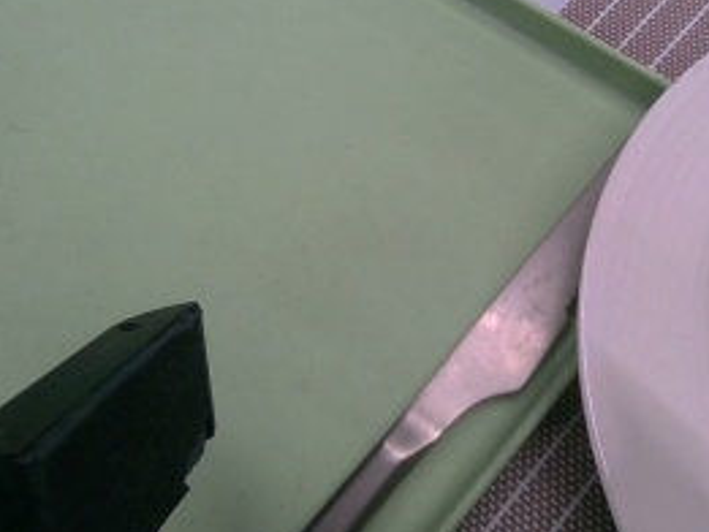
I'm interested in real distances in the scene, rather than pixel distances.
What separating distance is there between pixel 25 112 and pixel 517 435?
19.6cm

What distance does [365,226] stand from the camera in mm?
183

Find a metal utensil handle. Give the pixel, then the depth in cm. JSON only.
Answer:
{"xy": [479, 370], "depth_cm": 15.7}

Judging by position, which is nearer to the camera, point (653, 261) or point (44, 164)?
point (653, 261)

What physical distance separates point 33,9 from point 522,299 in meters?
0.210

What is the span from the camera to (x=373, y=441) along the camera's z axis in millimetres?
158

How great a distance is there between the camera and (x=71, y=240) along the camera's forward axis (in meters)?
0.199

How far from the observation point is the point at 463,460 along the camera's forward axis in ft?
0.493

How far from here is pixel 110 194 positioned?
203 mm

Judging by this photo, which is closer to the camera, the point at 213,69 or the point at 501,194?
the point at 501,194

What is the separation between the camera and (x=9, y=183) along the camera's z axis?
0.694 feet

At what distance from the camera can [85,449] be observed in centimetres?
6.7

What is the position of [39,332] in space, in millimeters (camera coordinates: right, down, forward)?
(-91, 20, 188)

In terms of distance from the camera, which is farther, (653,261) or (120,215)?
(120,215)

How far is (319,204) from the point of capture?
0.188m

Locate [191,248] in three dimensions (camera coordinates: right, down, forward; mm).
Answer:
(-49, -5, 190)

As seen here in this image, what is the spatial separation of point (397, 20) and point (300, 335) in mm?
118

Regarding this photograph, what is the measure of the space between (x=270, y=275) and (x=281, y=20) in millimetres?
98
